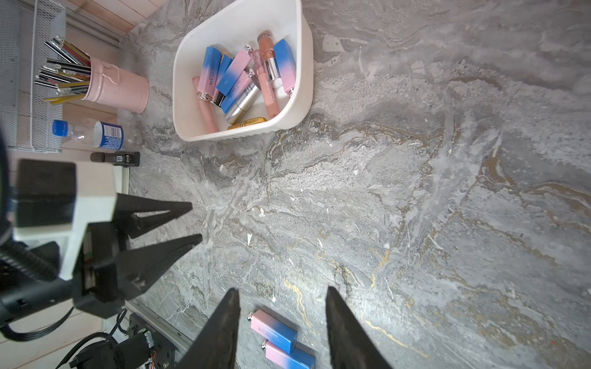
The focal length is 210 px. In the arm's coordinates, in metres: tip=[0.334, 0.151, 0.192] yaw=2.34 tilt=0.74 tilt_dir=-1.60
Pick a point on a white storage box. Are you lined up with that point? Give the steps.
White storage box: at (232, 28)
Spot straight below the gripper: (366, 233)
Offset right in the image ≈ -0.190 m
Offset up in the image ≈ 0.285 m
Image right, in the arm's axes = (cos(yaw), sin(yaw)) = (cos(2.34), sin(2.34)) = (-0.696, 0.718)
Image up, in the arm's axes = (-sin(yaw), cos(yaw)) = (-0.718, -0.696)
Move = offset right · image right + offset up · image up = -0.190 · (-0.696, 0.718) + 0.285 · (-0.718, -0.696) = (-0.072, -0.335) m
Goal = tip + move = (0.334, 0.151) + (-0.072, -0.335) = (0.262, -0.184) m
Length of the move = √((-0.072)² + (-0.335)²) = 0.343 m
Lined up (within 0.02 m)? 0.343 ≥ 0.02, so no
